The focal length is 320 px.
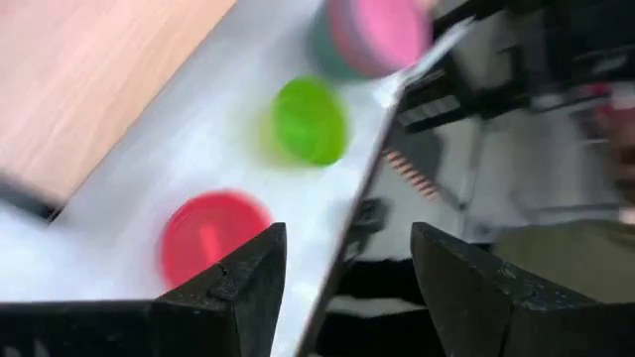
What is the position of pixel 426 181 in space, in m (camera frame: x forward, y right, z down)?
(2.166, 0.714, 0.000)

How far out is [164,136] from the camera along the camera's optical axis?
35.4cm

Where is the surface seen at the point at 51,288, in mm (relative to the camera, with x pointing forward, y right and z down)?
(281, -239, 94)

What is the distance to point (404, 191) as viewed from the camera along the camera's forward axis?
203.5 cm

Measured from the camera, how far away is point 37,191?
0.558 ft

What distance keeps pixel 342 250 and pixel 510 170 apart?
313.8cm

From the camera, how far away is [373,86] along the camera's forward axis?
1.926ft

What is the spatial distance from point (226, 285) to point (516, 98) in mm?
883

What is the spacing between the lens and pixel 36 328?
35 millimetres

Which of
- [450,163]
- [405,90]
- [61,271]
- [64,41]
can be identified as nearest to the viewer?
[64,41]

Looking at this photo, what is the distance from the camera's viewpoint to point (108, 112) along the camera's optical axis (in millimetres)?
190

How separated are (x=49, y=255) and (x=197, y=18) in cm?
24.5

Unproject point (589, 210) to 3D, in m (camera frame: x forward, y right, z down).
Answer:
(3.375, 2.865, 0.307)

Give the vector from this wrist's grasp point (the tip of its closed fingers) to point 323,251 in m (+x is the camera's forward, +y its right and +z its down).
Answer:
(0.372, -0.005, 0.085)

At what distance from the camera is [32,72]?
0.565 feet

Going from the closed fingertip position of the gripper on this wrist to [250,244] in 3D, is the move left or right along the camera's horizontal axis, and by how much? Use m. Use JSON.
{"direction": "left", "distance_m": 0.029}

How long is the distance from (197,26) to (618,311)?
0.844ft

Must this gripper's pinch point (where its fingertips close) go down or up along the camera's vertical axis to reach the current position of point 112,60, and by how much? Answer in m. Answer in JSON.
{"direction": "up", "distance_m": 0.093}

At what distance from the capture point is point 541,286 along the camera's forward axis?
0.209ft

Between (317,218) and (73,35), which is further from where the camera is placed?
(317,218)

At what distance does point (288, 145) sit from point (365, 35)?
176 millimetres

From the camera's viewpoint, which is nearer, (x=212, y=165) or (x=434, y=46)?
(x=212, y=165)

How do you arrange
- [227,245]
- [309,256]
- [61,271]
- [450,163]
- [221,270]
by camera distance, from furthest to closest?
[450,163], [309,256], [227,245], [61,271], [221,270]

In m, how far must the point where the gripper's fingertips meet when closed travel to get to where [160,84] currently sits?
0.171

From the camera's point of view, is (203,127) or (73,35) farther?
(203,127)

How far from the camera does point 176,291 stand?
0.203 feet

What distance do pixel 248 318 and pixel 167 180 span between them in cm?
32.6
